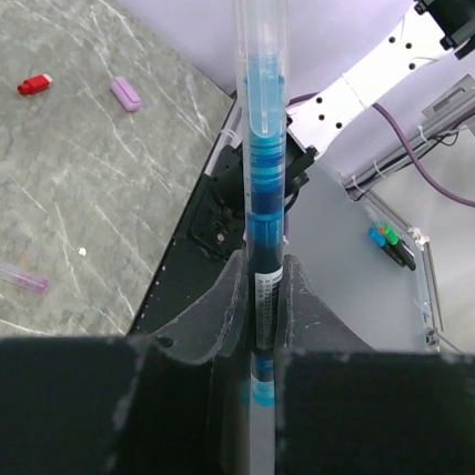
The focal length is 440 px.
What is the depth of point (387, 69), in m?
0.464
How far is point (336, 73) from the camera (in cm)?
76.4
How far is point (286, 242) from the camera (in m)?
0.637
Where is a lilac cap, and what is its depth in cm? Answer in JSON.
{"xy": [121, 89], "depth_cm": 55.0}
